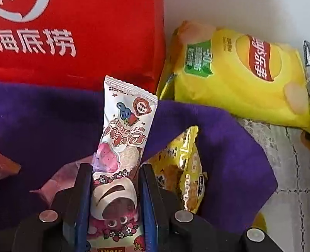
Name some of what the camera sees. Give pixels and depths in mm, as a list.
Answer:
- crumpled purple cloth bin (42, 126): 228 mm
- yellow foil packet (184, 176): 138 mm
- strawberry bear (122, 157): 109 mm
- yellow crisp bag (239, 76): 224 mm

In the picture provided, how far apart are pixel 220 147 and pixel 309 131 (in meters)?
0.13

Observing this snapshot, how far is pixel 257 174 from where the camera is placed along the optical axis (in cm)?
18.3

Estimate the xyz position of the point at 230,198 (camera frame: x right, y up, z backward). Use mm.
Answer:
(58, -54, -169)

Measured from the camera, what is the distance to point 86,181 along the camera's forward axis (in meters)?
0.10

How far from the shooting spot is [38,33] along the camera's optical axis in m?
0.17

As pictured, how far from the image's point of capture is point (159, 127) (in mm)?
217

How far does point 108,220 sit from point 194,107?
0.460 feet

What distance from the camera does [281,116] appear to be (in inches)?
8.84

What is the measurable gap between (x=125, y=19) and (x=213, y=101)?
4.45 inches

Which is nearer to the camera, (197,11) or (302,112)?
(302,112)

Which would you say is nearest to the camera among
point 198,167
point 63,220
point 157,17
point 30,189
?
point 63,220

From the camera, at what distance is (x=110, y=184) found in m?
0.10

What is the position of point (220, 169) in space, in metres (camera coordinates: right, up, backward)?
(0.053, -0.035, -0.182)

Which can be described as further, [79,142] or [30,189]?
[79,142]

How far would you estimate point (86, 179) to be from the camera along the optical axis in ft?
0.32

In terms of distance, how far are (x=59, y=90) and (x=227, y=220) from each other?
18.8cm

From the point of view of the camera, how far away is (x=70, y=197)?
0.08 meters
